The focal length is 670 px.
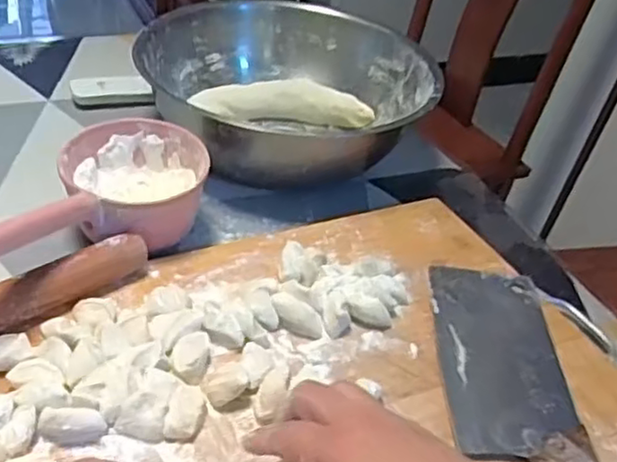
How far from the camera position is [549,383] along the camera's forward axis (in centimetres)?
49.4

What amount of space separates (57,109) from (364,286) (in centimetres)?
42.0

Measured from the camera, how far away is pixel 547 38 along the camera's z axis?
1287 millimetres

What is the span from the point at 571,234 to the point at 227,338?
1291 millimetres

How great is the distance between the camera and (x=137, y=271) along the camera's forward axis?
1.653 feet

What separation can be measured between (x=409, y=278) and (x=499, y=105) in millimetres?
962

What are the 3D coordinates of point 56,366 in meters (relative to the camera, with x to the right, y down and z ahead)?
(-0.160, 0.087, 0.410)

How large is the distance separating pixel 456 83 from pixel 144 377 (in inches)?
49.06

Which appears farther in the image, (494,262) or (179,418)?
(494,262)

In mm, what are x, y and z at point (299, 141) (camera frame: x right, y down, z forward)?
(-8, -77, 578)

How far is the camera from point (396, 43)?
2.431 ft

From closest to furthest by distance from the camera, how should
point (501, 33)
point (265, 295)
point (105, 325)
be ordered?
point (105, 325) < point (265, 295) < point (501, 33)

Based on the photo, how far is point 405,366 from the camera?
19.20 inches

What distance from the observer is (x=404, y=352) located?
1.631ft

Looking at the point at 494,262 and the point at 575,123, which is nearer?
the point at 494,262

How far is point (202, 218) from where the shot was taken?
600mm

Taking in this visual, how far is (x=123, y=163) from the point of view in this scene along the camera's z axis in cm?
57.5

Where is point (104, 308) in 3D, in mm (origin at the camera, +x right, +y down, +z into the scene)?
(-141, 54, 451)

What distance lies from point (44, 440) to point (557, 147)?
4.469 feet

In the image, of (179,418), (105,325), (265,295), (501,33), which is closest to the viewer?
(179,418)

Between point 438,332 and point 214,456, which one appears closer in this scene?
point 214,456

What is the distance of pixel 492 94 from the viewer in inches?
56.26

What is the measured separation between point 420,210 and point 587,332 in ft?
0.565
